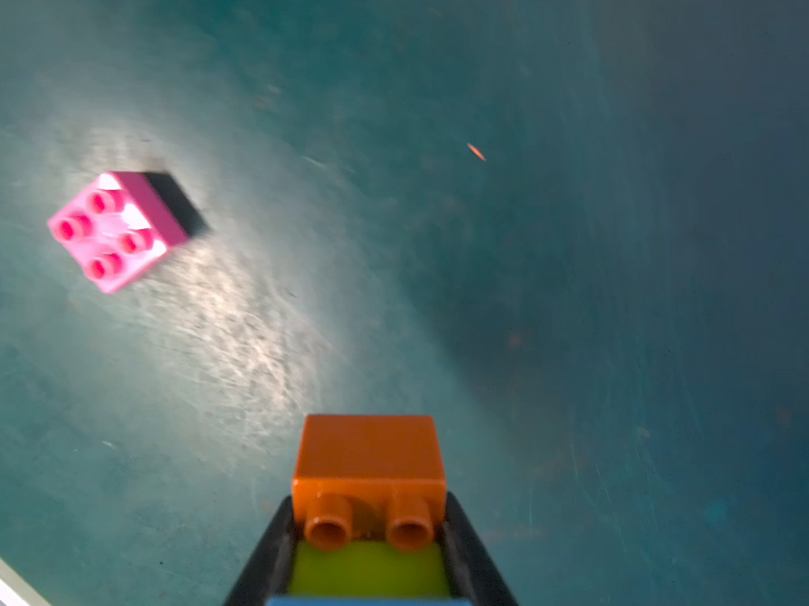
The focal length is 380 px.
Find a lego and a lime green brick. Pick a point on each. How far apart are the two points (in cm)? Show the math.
Lego: pixel (117, 229), depth ≈ 14.1 cm
Lime green brick: pixel (366, 571), depth ≈ 7.5 cm
Offset across the image ≈ 11.9 cm
Depth offset = 14.1 − 7.5 = 6.6 cm
Total distance = √(offset across the image² + depth offset²) = √(11.9² + 6.6²) = 13.6 cm
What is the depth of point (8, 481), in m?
0.192
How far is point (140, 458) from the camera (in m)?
0.188
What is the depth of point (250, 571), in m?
0.078
